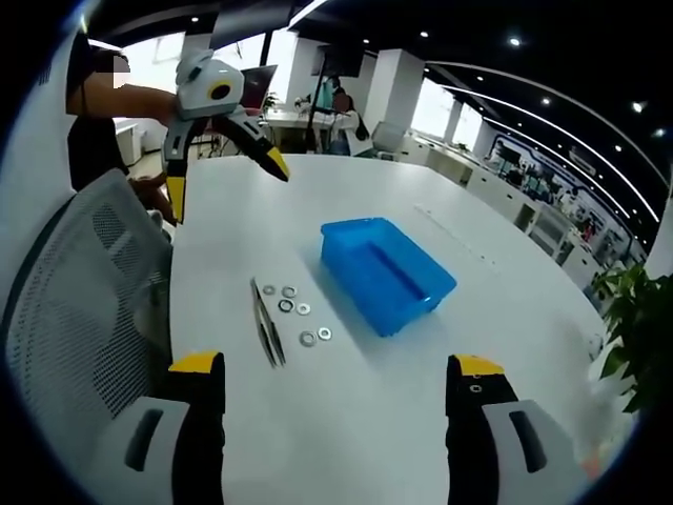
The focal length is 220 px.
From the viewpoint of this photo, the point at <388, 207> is 53.3 centimetres away.
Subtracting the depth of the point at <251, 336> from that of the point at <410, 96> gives 321.8 centimetres.
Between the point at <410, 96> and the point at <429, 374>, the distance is 484.1 centimetres.
